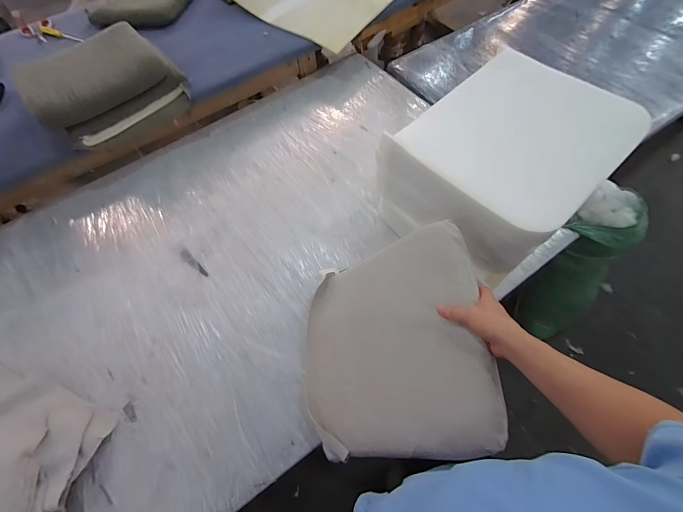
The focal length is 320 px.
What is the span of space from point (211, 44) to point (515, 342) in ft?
5.445

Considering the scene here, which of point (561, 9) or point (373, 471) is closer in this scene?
point (373, 471)

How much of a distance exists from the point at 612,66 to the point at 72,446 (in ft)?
7.317

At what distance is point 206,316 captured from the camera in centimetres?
93.1

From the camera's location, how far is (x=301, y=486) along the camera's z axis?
1.265 m

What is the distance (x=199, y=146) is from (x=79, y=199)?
476 millimetres

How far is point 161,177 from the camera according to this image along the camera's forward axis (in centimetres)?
118.0

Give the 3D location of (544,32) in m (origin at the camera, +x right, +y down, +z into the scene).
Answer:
(0.916, -1.009, 1.450)

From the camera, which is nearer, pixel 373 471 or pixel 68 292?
pixel 68 292

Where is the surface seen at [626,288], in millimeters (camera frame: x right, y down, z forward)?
(1363, 156, 1534)

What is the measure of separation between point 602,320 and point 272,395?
1398 millimetres

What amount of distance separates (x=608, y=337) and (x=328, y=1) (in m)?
1.897

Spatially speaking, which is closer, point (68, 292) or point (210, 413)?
point (210, 413)

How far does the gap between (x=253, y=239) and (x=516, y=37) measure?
5.145 feet

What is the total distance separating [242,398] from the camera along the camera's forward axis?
0.820 m

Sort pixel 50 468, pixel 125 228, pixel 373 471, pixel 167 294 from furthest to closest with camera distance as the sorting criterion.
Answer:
1. pixel 373 471
2. pixel 125 228
3. pixel 167 294
4. pixel 50 468

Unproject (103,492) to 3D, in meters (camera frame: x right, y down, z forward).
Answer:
(-0.557, 0.553, 0.753)

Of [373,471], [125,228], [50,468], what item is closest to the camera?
[50,468]

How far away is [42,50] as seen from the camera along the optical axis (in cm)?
140.3

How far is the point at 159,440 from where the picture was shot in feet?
2.609

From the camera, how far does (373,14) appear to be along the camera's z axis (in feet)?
4.567

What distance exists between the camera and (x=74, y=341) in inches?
37.30

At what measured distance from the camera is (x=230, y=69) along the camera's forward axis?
55.12 inches
